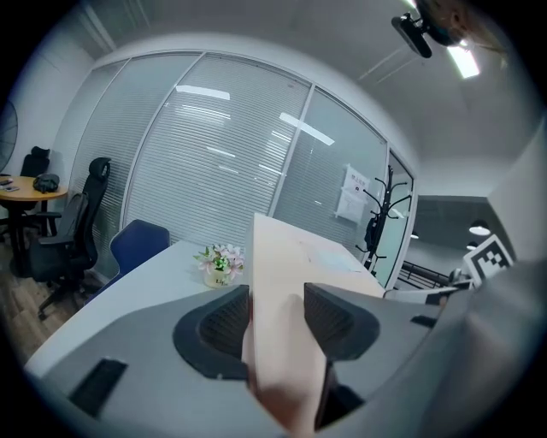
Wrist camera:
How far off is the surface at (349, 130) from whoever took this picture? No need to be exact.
The depth is 97 centimetres.

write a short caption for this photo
a gripper's view of a pale, boxy object in an office with glass walls and blinds.

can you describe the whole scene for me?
this is a fisheye view of an office, with dark gripper fingers around a pale beige object in front of a white table. a small bunch of pink and white flowers sits on the table, with a blue chair and black office chairs off to the left. behind it all are glass partitions with blinds, and a black coat rack stands on the right.

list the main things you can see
gripper fingers, pale beige object, flowers, white table, chairs, round wooden table, coat rack, glass partitions with blinds, black and white marker

